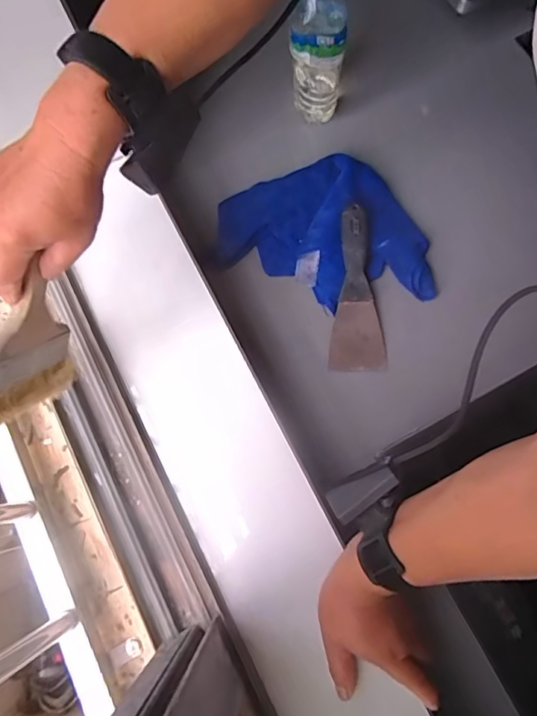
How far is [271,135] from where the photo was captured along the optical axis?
2.272 feet

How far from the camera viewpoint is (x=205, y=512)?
58.2 cm

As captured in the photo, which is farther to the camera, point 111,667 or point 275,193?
point 275,193

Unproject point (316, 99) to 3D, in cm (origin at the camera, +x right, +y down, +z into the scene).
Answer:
(6.4, -34.3, 63.7)

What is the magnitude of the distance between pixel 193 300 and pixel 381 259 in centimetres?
24.5

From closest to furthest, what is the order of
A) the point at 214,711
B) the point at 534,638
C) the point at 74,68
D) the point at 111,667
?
the point at 74,68
the point at 214,711
the point at 111,667
the point at 534,638

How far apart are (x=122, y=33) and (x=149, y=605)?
1.617 feet

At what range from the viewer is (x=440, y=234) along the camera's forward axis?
0.798 m

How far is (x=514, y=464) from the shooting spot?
0.317m

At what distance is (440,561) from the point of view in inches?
14.12

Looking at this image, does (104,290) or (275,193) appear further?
(275,193)

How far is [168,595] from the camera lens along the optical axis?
1.664 ft

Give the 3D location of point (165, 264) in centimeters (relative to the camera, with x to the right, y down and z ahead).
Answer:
(-11.5, -10.6, 55.1)

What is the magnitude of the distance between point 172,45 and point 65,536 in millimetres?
480

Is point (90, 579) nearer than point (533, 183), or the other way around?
point (90, 579)

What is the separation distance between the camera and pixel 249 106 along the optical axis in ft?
2.145

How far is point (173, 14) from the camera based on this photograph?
0.294m

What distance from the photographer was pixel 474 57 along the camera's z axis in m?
0.681

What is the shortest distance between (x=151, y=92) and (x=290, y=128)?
39.7 cm

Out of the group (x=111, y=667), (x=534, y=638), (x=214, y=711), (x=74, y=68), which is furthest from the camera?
(x=534, y=638)

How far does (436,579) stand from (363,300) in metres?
0.343

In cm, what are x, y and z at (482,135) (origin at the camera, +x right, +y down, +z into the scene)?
(32.9, -34.1, 73.8)

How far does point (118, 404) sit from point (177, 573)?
0.599 ft
